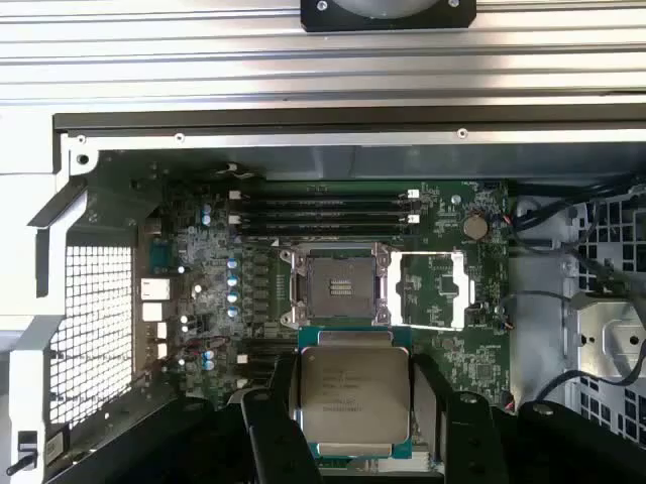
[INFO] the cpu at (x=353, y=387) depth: 6.1 in
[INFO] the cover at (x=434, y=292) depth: 13.3 in
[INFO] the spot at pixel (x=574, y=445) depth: 3.6 in
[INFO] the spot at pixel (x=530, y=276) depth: 13.8 in
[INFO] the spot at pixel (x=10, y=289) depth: 8.5 in
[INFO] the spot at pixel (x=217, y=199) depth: 13.6 in
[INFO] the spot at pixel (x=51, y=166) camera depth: 7.8 in
